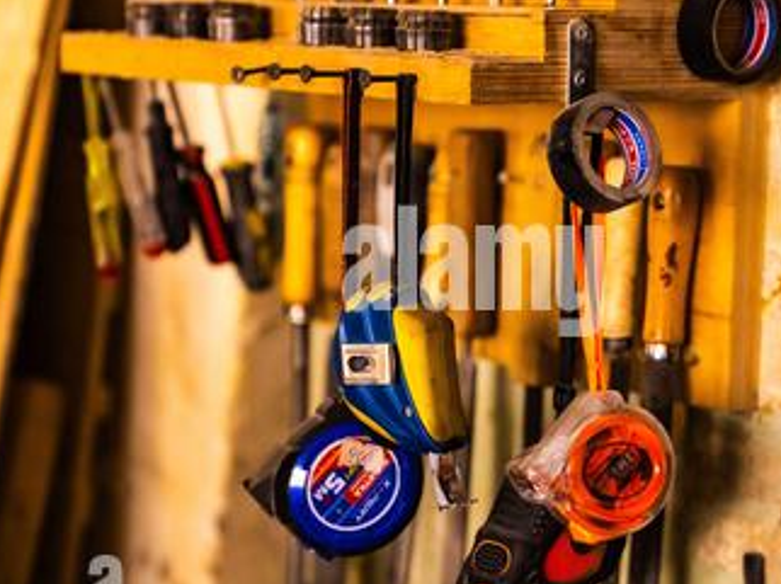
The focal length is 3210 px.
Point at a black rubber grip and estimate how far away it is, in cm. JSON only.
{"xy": [168, 178], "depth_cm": 178.7}
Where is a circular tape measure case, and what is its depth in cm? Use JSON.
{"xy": [340, 485], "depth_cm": 153.8}
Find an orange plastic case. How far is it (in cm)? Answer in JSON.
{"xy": [600, 468], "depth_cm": 148.8}
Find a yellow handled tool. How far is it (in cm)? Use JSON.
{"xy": [462, 209], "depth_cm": 167.9}
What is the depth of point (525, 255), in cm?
165.7
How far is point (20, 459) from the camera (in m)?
2.06
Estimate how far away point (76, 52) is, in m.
1.77
